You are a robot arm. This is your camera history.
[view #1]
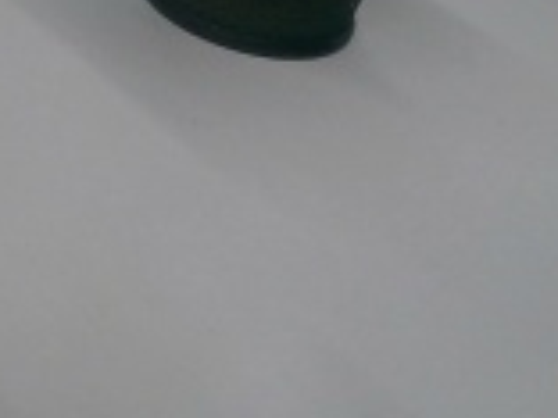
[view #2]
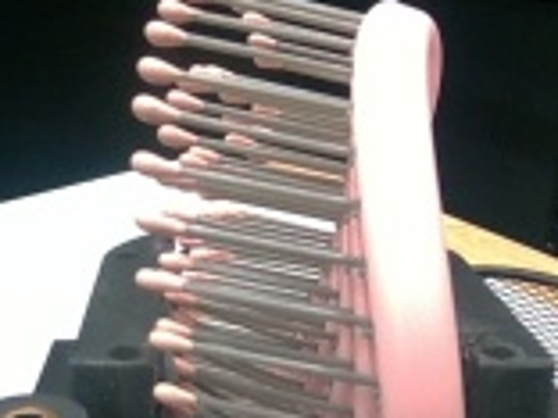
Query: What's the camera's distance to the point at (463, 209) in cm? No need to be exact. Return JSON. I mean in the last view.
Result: {"answer_cm": 162}
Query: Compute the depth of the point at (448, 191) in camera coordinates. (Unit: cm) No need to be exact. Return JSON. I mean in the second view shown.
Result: {"answer_cm": 162}
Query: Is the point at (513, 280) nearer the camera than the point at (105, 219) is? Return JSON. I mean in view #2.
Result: {"answer": true}
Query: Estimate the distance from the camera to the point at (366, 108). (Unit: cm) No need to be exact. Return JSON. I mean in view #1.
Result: {"answer_cm": 26}
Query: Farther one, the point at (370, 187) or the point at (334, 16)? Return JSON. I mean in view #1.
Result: {"answer": "point at (334, 16)"}
